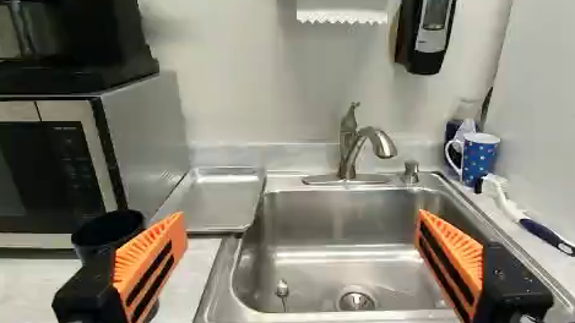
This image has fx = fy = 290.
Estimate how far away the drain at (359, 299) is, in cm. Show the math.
Real size ≈ 8.5 cm
Opposite edges: (340, 299), (373, 299)
Size in the image = 373 − 340 = 33 px
Distance = focal length × real size ÷ size in the image = 290 × 8.5 ÷ 33 = 74.7 cm
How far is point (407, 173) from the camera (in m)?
0.873
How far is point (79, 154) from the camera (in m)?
0.494
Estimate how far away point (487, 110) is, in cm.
90.3
